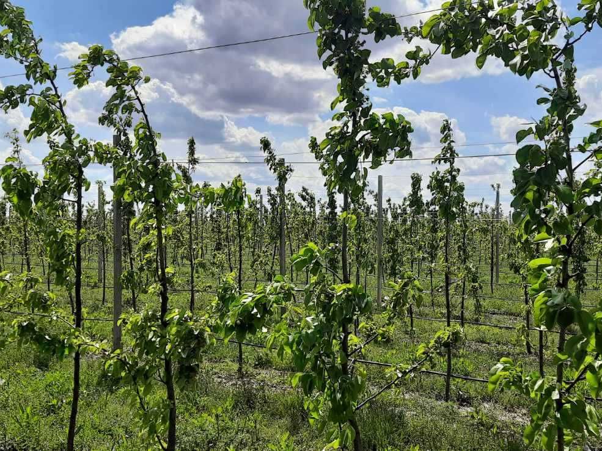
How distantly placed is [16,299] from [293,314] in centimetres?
255

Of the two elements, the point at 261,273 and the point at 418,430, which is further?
the point at 261,273

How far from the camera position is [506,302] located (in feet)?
61.3

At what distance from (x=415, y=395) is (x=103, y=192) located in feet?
40.2

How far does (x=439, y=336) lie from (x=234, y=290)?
1.64 m

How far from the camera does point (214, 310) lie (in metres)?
3.27

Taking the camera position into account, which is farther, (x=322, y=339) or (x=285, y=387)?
(x=285, y=387)

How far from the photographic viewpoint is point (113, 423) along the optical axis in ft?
23.2

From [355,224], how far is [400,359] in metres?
8.64

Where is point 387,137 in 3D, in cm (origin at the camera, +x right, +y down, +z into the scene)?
(50, -51, 270)

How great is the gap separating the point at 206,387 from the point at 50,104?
6.49m

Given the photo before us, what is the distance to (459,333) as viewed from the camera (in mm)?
4666

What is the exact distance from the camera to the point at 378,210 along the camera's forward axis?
45.9 ft

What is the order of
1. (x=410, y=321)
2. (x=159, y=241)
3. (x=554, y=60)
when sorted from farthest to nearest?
(x=410, y=321)
(x=159, y=241)
(x=554, y=60)

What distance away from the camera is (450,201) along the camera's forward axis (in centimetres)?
827

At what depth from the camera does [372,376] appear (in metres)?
9.28

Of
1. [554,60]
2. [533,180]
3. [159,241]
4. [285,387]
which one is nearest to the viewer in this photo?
[533,180]

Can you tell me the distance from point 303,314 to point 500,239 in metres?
36.1

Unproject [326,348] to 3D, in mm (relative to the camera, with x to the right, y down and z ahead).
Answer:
(138, 664, 2532)

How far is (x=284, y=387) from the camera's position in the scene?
29.9 ft

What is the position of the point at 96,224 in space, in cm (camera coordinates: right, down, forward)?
(-1399, -7, 3276)

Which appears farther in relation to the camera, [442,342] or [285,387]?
[285,387]

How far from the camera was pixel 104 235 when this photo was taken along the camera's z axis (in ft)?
57.1
